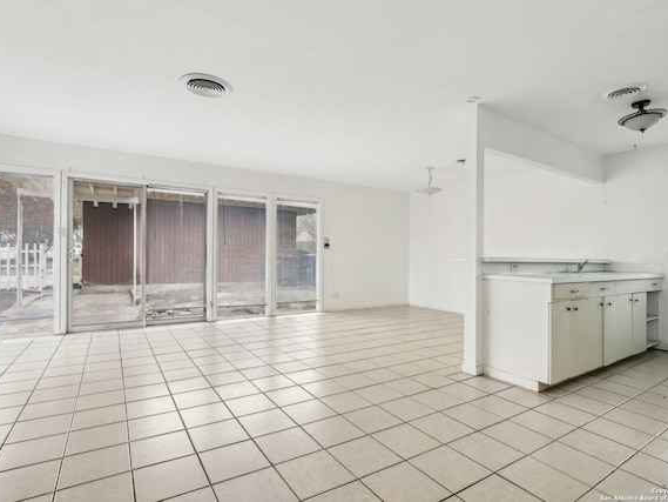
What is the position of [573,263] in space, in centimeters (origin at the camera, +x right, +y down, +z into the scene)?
(305, 16, 454)

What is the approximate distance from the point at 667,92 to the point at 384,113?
2428 millimetres

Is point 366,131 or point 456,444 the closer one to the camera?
point 456,444

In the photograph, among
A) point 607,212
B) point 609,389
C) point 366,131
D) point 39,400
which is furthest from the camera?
point 607,212

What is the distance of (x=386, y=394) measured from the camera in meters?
2.87

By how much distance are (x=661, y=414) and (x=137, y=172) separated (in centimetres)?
634

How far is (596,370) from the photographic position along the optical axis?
11.8 feet

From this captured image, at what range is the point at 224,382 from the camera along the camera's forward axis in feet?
10.1

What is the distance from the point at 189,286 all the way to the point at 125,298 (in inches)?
36.7

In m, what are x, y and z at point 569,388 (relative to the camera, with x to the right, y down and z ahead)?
(2.07, 1.21, 3.13)

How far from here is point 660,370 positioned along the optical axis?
3617mm

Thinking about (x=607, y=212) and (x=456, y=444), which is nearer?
(x=456, y=444)

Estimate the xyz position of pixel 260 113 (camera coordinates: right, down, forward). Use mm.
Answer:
(-771, -1425, 3606)

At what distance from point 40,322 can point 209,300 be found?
2209 mm

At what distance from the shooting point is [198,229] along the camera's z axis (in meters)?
5.71

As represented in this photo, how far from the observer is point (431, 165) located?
5.58 m

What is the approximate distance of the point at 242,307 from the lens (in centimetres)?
610

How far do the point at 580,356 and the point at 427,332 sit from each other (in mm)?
2180

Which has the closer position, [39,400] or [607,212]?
[39,400]

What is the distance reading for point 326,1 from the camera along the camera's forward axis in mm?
2011

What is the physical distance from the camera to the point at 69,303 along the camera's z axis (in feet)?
15.5

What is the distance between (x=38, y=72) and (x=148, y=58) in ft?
3.38

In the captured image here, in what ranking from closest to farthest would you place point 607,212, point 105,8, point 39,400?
point 105,8
point 39,400
point 607,212
